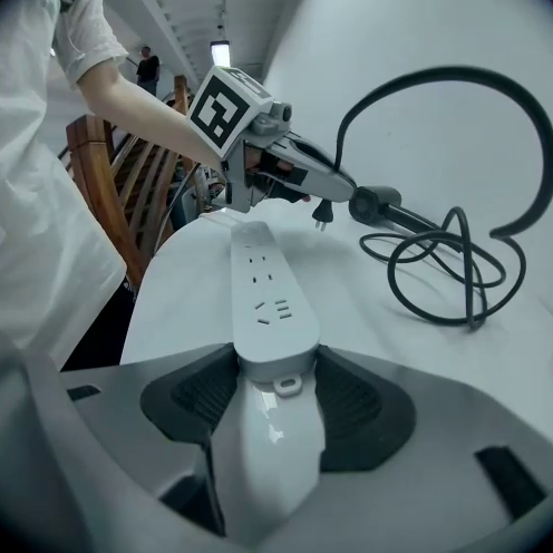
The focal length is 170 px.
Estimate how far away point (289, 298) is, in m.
0.108
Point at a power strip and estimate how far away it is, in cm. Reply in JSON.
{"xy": [275, 328], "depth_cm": 9.5}
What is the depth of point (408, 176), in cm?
36.1
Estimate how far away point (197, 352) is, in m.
0.076
